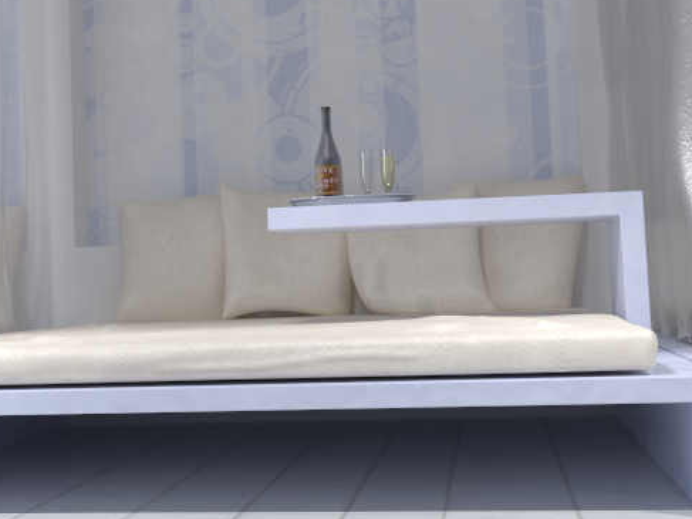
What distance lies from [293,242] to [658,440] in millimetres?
1728

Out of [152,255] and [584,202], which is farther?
[152,255]

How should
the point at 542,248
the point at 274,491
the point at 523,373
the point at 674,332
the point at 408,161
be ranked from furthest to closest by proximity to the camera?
the point at 408,161
the point at 542,248
the point at 674,332
the point at 274,491
the point at 523,373

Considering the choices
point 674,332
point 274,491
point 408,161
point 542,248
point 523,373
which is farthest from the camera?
point 408,161

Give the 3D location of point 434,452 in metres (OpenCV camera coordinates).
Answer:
(0.26, 0.58, 3.90)

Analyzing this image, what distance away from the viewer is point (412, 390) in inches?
112

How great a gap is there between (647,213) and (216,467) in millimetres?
1447

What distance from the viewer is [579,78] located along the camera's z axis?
4802 mm

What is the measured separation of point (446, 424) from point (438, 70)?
1.42 meters

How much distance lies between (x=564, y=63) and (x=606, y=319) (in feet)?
6.35

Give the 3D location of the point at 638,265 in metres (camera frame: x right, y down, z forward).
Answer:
(0.81, 0.01, 3.57)

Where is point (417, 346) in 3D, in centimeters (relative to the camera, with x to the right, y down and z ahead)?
(16, 19, 287)

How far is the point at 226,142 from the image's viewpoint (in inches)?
203

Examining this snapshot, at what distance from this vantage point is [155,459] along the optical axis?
3.91 meters

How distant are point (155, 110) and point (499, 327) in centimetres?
251

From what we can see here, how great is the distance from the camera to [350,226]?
3665 mm

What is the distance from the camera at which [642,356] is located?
2.81 metres

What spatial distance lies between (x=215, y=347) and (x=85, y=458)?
126 centimetres

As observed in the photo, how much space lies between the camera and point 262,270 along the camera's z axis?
15.5 ft

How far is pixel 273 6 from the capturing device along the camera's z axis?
5.14 m

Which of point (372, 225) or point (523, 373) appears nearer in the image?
point (523, 373)

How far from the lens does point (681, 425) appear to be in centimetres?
308

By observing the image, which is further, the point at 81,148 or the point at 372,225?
the point at 81,148
